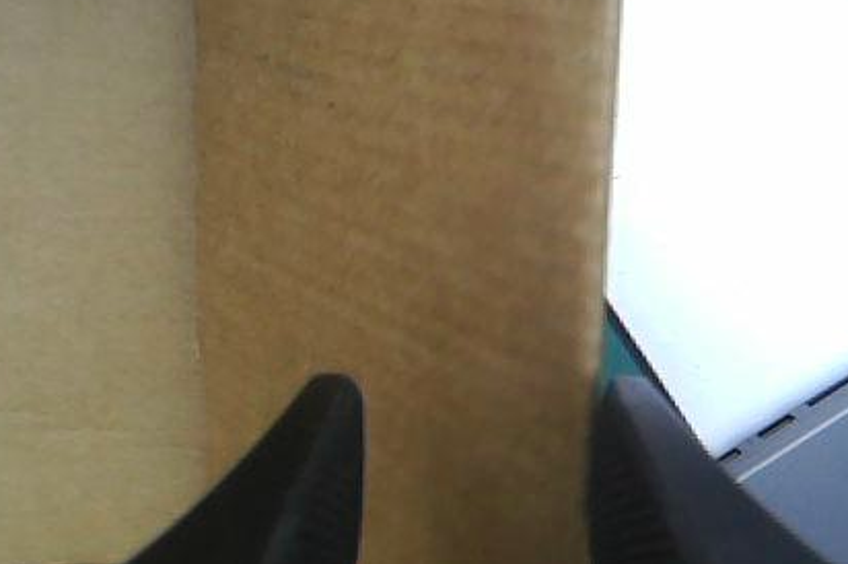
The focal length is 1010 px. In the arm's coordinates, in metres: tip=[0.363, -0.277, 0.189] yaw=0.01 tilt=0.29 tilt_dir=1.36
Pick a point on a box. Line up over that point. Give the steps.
Box: at (91, 225)
Going straight down, the gripper lands at: (472, 425)
Gap right in the picture ≈ -0.078 m
Gap up in the picture ≈ 0.013 m
Picture right, in the arm's axes = (cos(yaw), sin(yaw)) = (cos(0.01), sin(0.01)) = (1.000, 0.010)
Picture up, in the arm's axes = (-sin(yaw), cos(yaw)) = (-0.010, 1.000)
Move = gap right × picture right + gap up × picture up = -0.078 × (1.000, 0.010) + 0.013 × (-0.010, 1.000) = (-0.078, 0.012) m
New position = tip + move = (0.363, -0.277) + (-0.078, 0.012) = (0.285, -0.265) m
Distance to move = √((-0.078)² + 0.012²) = 0.079 m
Lined up to begin with (within 0.02 m)? 0.079 ≥ 0.02, so no
